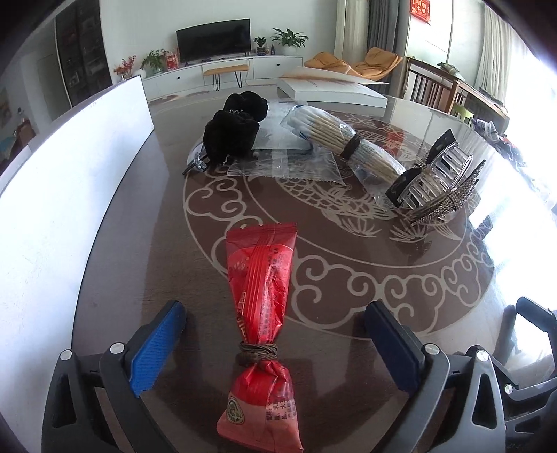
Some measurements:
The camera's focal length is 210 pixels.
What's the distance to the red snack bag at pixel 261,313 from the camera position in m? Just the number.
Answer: 0.089
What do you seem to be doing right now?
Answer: Reaching to grasp a small packet
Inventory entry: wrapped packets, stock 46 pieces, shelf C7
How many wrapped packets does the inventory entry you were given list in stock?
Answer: The entry lists 46 pieces in stock.
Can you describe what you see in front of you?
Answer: Two gripper fingers with blue inner pads are open around a twisted red wrapper on a patterned table, with a fluffy black item, clear plastic packaging and a white box behind it, and a TV on a white cabinet in the background.
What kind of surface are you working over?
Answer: A glossy dark brown table with pale swirling patterns
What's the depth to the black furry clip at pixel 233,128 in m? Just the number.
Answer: 0.162
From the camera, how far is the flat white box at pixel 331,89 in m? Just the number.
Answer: 0.320
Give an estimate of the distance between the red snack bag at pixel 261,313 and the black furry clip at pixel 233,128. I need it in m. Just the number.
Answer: 0.149
